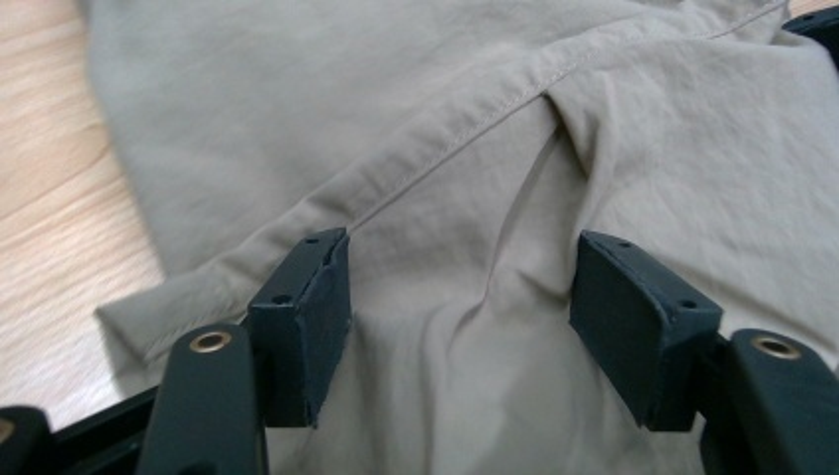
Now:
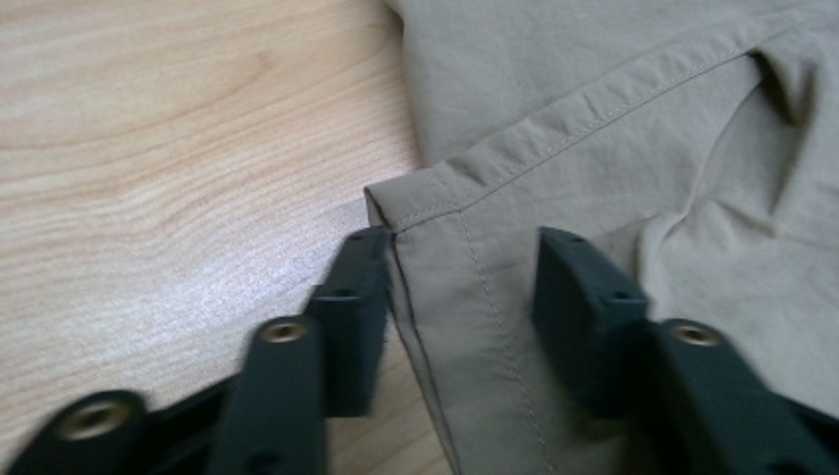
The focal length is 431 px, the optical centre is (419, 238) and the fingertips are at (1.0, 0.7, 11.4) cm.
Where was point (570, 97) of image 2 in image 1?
[344, 175]
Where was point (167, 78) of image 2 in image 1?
out of view
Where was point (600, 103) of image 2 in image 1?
[382, 176]
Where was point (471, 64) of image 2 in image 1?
[211, 161]
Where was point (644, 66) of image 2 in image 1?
[428, 123]
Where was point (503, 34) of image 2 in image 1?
[240, 121]
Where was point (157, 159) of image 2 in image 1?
out of view
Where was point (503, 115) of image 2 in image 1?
[265, 212]
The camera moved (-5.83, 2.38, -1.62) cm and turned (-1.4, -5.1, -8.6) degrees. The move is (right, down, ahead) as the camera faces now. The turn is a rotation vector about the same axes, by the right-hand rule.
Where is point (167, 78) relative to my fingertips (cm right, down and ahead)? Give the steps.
Same point in image 1: out of view, so can't triangulate
Depth ≈ 13.2 cm
Right of the camera = (x - centre x) * depth / focal length = (167 - 419) * 13.2 / 431 = -7.7 cm
Down from the camera = (y - centre y) * depth / focal length = (78 - 238) * 13.2 / 431 = -4.9 cm
Offset = (right, down, depth) - fingertips = (-7.7, -4.9, 13.2) - (1.0, 0.7, 11.4) = (-8.7, -5.6, 1.8) cm
Would the fingertips close on that exact spot? no
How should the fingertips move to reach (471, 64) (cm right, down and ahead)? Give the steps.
Same point in image 1: (211, 161)
Lens distortion: small
Without the rotation = (211, 161) rotated by (1.4, 5.1, 8.6) degrees = (269, 127)
Shift in x = 269 - 471 = -202 px
Pixels from centre = 269 - 419 = -150 px
Depth = (focal length * move right - pixels from centre * move ahead) / shift = (431 * (-5.83) - (-150) * (-1.62)) / (-202) = (-2512.73 - 243) / (-202) = -2755.73 / (-202) = 13.6 cm
Right of the camera = (x - centre x) * depth / focal length = (471 - 419) * 13.6 / 431 = 1.6 cm
Down from the camera = (y - centre y) * depth / focal length = (64 - 238) * 13.6 / 431 = -5.5 cm
Offset = (right, down, depth) - fingertips = (1.6, -5.5, 13.6) - (1.0, 0.7, 11.4) = (0.6, -6.2, 2.2) cm
Would the fingertips close on that exact spot? no
